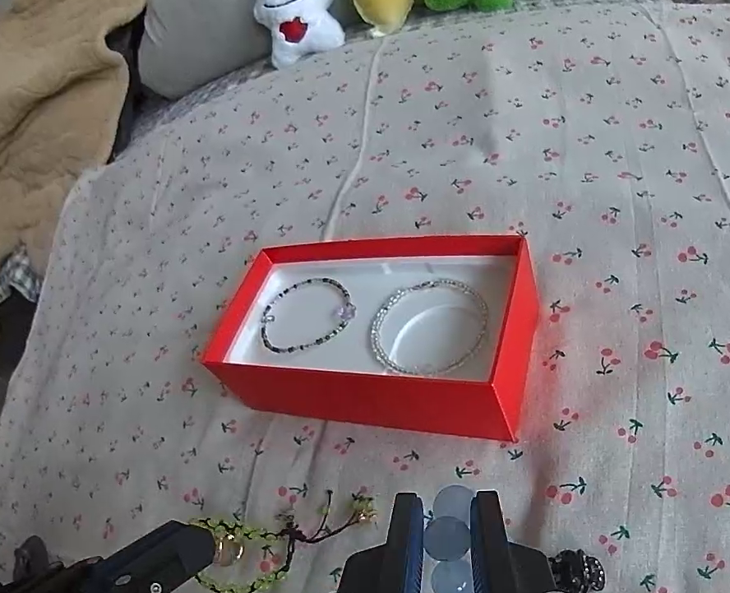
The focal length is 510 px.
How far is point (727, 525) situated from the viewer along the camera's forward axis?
0.525 ft

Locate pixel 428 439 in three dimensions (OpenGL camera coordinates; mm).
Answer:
(33, -76, -261)

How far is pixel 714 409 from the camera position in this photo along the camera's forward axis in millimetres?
196

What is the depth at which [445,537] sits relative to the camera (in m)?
0.106

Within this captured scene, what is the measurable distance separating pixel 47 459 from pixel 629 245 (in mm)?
532

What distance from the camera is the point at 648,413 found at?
21.0 cm

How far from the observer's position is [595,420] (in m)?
0.221

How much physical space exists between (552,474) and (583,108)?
31.2cm

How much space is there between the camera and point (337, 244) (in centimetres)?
31.5

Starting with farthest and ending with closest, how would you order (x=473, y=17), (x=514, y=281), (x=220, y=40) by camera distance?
(x=220, y=40) → (x=473, y=17) → (x=514, y=281)

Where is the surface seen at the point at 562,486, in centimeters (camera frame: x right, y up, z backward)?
(9.0, -8.7, -20.8)

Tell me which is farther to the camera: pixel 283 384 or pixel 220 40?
pixel 220 40

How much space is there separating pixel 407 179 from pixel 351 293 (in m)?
0.137

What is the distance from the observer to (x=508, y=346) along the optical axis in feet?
0.742

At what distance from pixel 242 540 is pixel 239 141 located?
437mm

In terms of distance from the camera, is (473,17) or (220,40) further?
(220,40)

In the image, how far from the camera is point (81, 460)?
379mm
